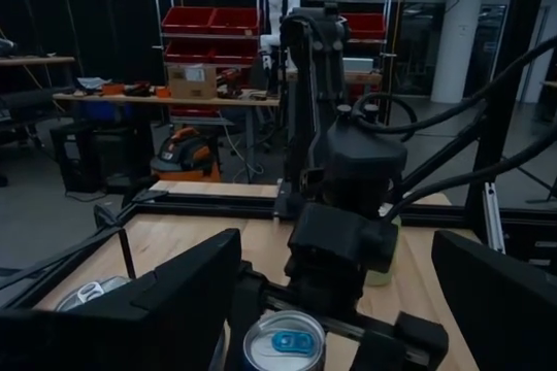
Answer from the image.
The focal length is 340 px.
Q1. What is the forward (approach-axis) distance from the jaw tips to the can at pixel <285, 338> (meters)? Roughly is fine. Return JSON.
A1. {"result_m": 0.07}

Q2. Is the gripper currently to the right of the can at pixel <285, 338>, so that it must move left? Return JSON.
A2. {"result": true}

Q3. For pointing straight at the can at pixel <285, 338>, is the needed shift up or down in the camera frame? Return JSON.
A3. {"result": "down"}

